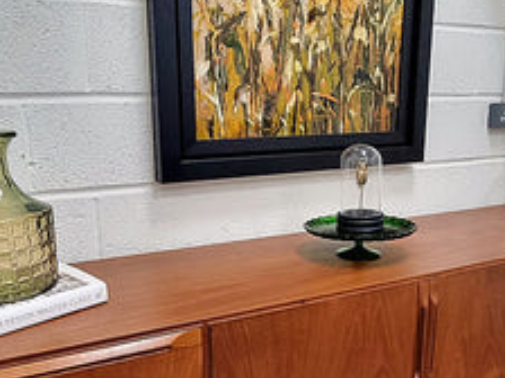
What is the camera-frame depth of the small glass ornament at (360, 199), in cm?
131.2
